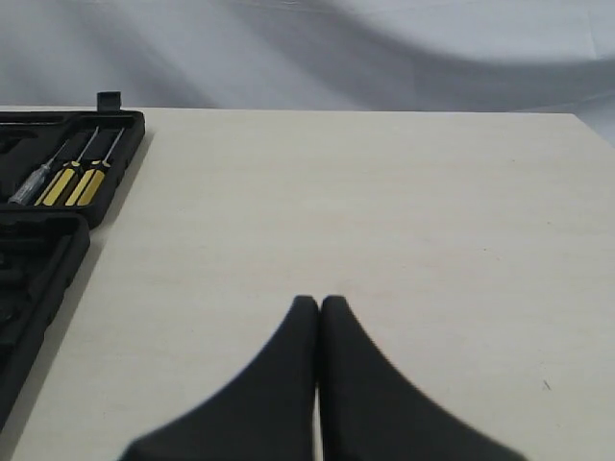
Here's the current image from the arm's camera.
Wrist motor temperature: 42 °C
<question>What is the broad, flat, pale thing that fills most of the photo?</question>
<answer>It is a tabletop.</answer>
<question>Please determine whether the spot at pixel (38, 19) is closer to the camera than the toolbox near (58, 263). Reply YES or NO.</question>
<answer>NO</answer>
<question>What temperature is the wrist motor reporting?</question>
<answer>The wrist motor is reporting 42 °C.</answer>
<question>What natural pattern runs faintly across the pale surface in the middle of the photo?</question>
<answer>Faint wood grain</answer>
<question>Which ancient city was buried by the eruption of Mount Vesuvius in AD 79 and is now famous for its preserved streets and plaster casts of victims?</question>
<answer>The city was Pompeii.</answer>
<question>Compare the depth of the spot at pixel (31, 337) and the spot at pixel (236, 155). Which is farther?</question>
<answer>the spot at pixel (236, 155)</answer>
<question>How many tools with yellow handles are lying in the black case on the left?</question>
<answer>Two</answer>
